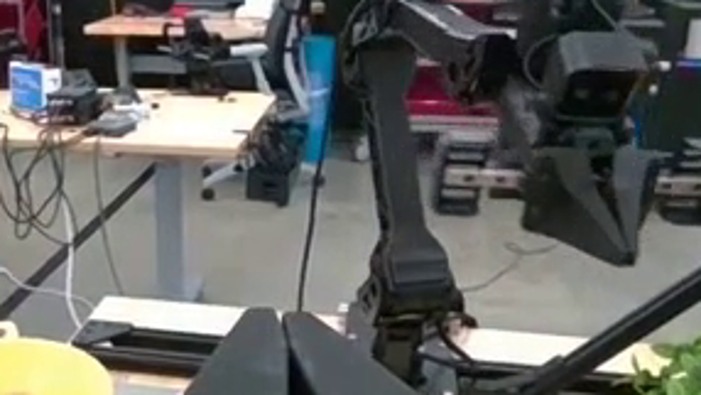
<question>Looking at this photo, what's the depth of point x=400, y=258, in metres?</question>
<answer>Close to 0.845 metres.</answer>
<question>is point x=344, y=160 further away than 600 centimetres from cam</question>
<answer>No</answer>
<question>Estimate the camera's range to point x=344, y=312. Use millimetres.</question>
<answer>Depth: 1044 millimetres.</answer>
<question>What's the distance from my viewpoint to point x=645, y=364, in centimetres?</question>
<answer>About 89.2 centimetres.</answer>
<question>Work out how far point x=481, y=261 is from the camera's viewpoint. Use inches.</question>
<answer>About 136.7 inches.</answer>
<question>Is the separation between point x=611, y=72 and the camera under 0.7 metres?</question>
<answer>Yes</answer>
